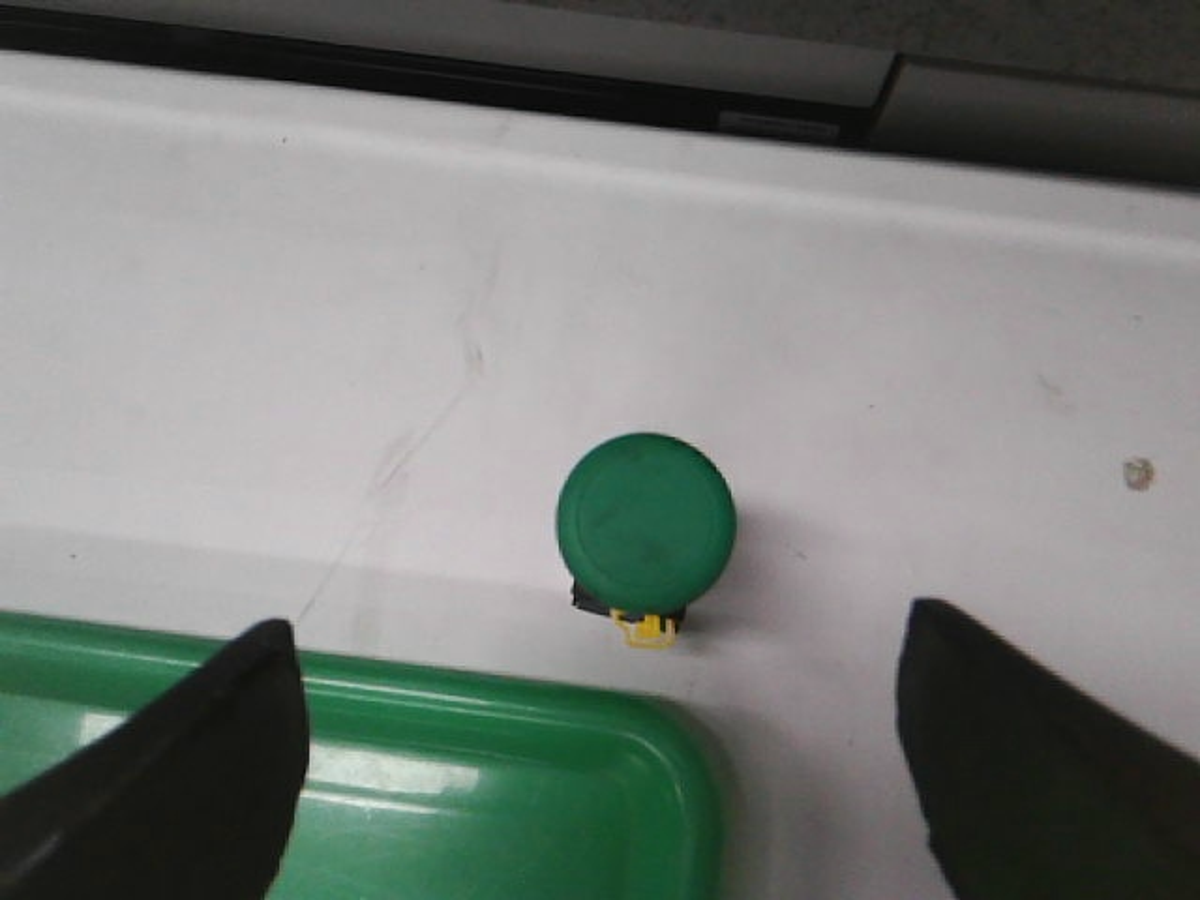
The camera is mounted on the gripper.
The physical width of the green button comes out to 1.4 inches.
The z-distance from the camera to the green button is 7.3 inches.
